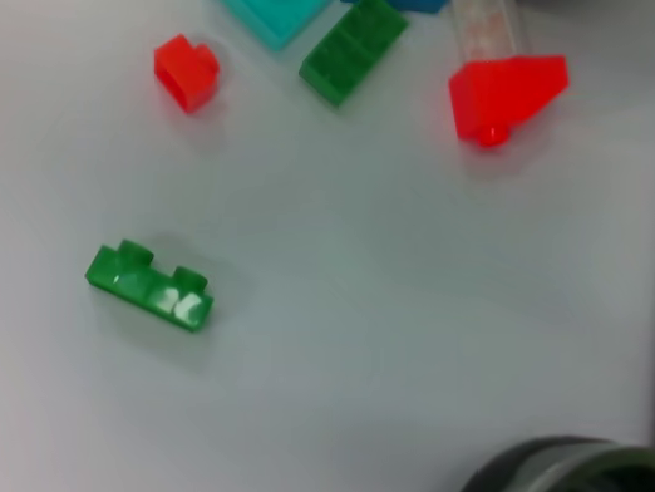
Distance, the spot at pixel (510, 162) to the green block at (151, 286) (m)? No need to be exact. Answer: Approximately 0.12 meters
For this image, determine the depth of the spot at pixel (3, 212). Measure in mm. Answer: Approximately 200 millimeters
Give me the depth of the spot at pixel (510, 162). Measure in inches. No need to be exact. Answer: Approximately 9 inches
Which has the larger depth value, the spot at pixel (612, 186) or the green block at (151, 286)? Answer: The spot at pixel (612, 186)
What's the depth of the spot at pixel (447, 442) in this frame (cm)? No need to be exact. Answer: Approximately 22 centimeters
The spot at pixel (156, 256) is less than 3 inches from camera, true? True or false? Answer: False
